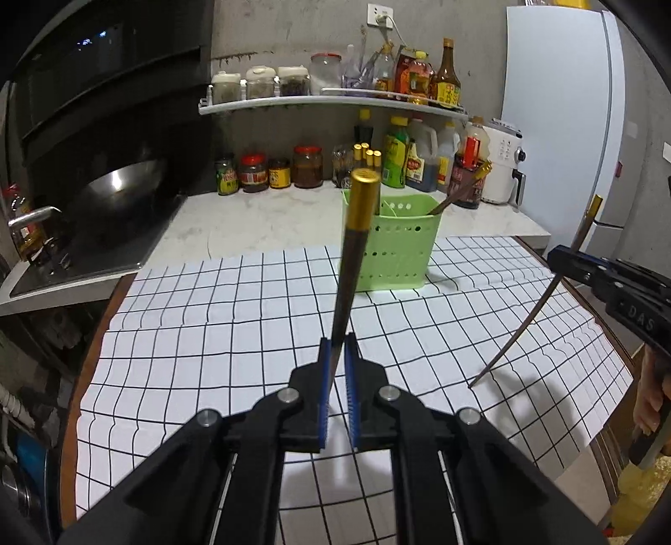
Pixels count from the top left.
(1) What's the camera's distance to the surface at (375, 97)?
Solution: 60 centimetres
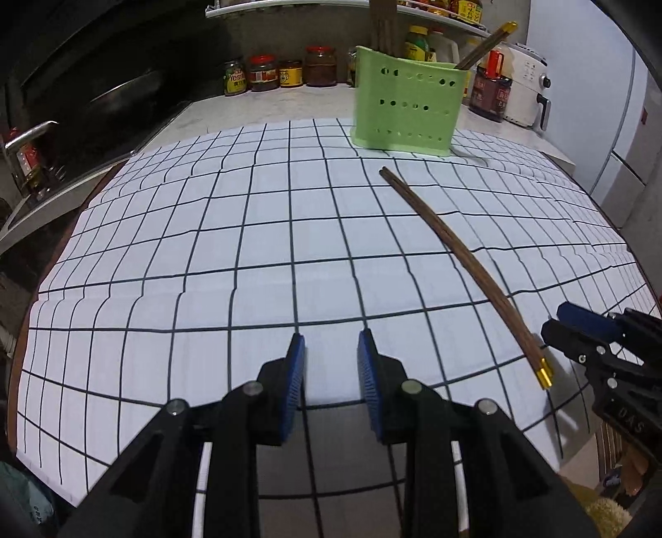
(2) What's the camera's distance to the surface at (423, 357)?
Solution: 14 centimetres
